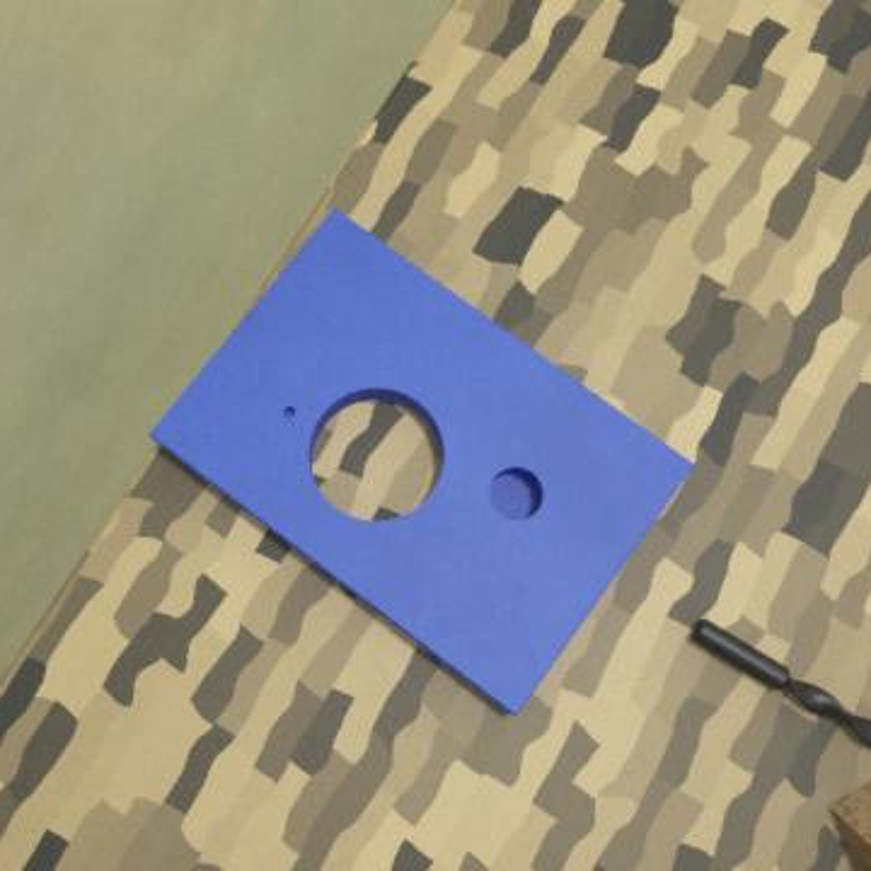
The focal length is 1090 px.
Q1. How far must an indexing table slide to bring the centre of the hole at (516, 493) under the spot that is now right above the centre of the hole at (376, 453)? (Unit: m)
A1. 0.050 m

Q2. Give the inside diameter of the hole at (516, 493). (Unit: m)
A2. 0.019 m

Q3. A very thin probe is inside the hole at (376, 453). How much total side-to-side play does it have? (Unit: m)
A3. 0.047 m

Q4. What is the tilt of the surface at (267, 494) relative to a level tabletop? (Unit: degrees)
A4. 0°

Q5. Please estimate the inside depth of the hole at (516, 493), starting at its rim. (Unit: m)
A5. 0.014 m

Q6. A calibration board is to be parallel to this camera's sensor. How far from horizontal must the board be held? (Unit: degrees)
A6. 12°

